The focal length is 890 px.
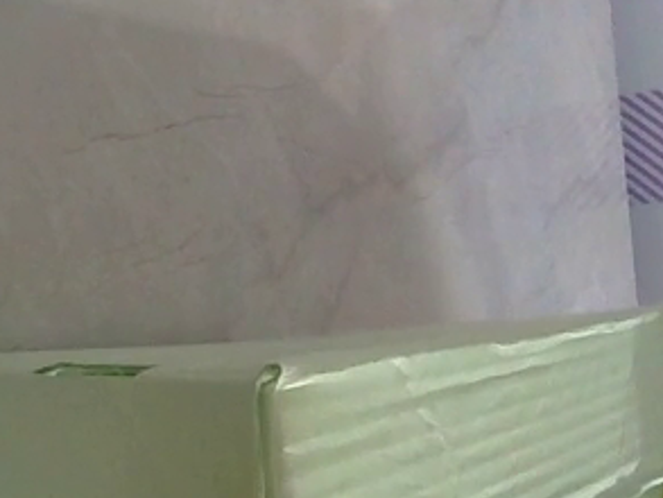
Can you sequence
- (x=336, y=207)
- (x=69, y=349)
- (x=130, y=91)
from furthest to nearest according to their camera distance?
(x=336, y=207), (x=130, y=91), (x=69, y=349)

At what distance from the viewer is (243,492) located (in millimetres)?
89

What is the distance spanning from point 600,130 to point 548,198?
0.468 ft

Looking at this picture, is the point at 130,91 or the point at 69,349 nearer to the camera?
the point at 69,349

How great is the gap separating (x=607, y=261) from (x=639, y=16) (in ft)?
0.742

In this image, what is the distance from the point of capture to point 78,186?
20.2 centimetres

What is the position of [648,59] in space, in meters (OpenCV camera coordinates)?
(0.247, -0.148, 0.734)

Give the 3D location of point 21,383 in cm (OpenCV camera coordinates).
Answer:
(-4.0, 1.7, 11.0)

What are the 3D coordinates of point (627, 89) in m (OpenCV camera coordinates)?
(0.234, -0.127, 0.742)

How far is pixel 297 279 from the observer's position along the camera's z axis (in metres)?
0.280

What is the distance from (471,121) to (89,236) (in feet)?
0.840

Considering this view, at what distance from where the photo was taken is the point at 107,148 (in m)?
0.211

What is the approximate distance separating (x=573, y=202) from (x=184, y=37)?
0.374m

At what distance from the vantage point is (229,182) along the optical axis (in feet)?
0.832

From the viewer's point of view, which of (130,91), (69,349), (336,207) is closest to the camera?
(69,349)

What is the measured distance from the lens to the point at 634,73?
2.425ft

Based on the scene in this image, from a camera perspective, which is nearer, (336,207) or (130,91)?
(130,91)

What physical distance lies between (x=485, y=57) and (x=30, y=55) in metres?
0.292

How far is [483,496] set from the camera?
128 mm

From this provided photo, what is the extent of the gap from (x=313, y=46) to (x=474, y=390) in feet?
0.643

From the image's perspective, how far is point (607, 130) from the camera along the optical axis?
65.4cm

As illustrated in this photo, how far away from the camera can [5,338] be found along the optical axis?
0.591 feet
